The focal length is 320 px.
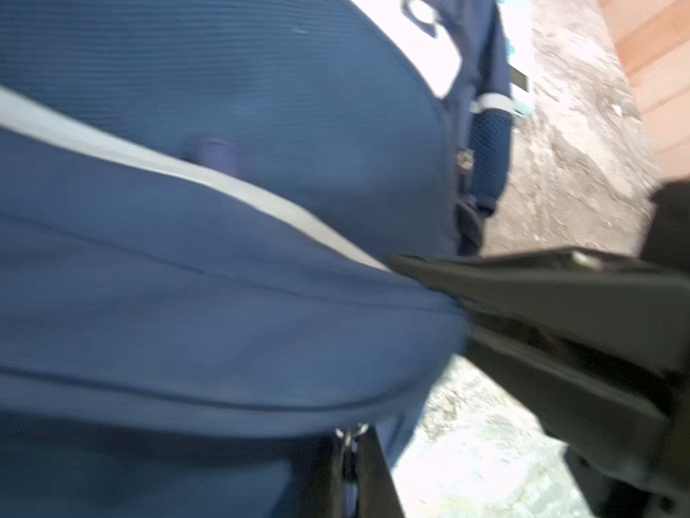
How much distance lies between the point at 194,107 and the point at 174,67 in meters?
0.012

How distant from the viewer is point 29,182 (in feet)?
0.263

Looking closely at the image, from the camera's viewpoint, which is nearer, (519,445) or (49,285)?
(49,285)

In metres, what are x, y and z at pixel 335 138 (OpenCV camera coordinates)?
(-0.004, -0.047, 0.135)

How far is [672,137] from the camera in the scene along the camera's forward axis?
0.511 metres

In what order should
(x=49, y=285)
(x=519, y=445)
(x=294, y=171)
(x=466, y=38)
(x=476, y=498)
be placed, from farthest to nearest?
(x=519, y=445)
(x=476, y=498)
(x=466, y=38)
(x=294, y=171)
(x=49, y=285)

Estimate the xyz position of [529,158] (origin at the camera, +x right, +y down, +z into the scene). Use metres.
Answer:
(0.196, -0.100, 0.337)

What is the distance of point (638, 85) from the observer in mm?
534

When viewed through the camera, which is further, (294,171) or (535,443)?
(535,443)

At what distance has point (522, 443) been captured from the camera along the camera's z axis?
0.829 feet

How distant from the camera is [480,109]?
0.217 metres

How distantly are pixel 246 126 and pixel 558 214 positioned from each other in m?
0.343

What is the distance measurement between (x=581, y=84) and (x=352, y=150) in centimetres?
45.9

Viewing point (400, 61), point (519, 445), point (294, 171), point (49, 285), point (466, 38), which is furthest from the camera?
point (519, 445)

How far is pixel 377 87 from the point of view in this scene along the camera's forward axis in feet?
0.466

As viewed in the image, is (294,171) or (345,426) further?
(294,171)

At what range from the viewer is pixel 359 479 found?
0.072m

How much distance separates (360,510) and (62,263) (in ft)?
0.272

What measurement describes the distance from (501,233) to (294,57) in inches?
9.46

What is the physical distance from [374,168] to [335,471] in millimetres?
107

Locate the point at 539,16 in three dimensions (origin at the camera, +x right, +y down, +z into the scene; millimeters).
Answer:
(255, -297, 413)

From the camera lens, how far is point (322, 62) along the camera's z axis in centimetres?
13.1

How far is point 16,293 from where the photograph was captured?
0.068m
